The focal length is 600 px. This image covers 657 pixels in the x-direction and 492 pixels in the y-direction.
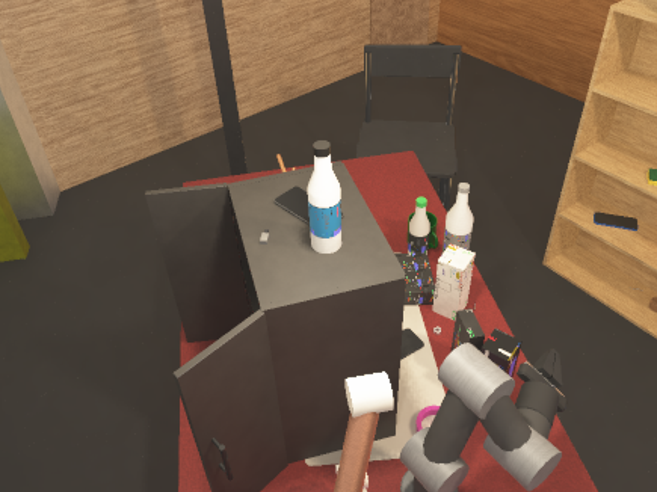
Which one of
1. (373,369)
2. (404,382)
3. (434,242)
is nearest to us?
(373,369)

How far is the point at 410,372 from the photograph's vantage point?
5.245 ft

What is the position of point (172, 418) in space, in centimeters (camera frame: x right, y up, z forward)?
(-58.8, -64.9, 225.0)

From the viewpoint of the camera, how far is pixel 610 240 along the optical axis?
8.020 feet

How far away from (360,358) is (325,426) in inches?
9.01

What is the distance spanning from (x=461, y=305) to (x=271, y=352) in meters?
0.742

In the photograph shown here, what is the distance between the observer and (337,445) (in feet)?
4.686

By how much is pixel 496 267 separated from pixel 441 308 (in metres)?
1.153

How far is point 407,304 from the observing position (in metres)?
1.758

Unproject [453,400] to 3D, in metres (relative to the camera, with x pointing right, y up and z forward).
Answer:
(0.229, -0.286, 1.156)

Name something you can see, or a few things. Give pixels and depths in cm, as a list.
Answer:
- bottle [323,202]: 107.0 cm
- box [452,281]: 162.8 cm

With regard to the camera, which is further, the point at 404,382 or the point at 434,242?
the point at 434,242

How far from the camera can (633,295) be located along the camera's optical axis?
262.6 centimetres

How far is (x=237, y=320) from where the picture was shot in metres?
1.639

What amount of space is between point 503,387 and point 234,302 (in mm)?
743

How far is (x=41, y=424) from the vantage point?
223.7 centimetres

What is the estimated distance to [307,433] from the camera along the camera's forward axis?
4.457ft

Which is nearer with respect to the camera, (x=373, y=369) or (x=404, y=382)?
(x=373, y=369)
